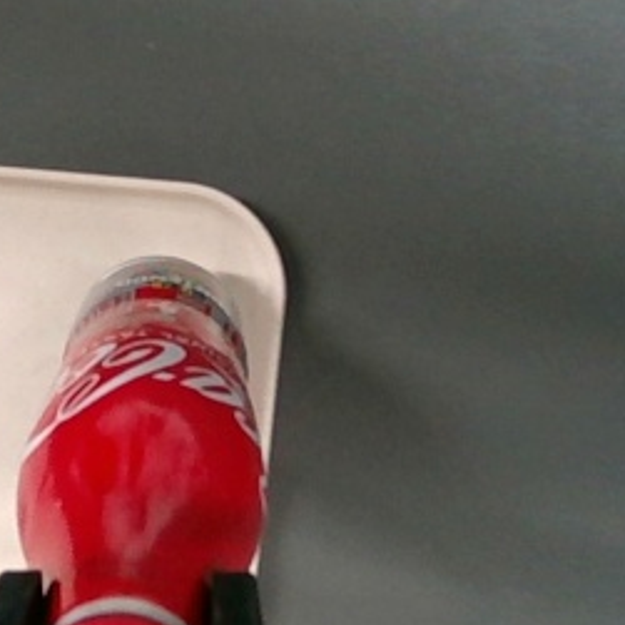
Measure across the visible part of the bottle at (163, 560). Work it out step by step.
Real span ~ 4.1 cm
Edge pixels: (25, 559), (249, 561)
Span in the image = sqrt((249 - 25)**2 + (561 - 559)**2) = 224 px
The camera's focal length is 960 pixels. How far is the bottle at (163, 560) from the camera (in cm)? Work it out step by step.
Distance = focal length * real span / span in the image = 960 * 4.1 / 224 = 17.6 cm
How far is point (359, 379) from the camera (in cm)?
32.1
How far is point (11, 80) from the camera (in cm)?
32.6
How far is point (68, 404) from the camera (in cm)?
19.7
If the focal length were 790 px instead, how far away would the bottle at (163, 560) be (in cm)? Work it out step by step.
Distance = focal length * real span / span in the image = 790 * 4.1 / 224 = 14.5 cm
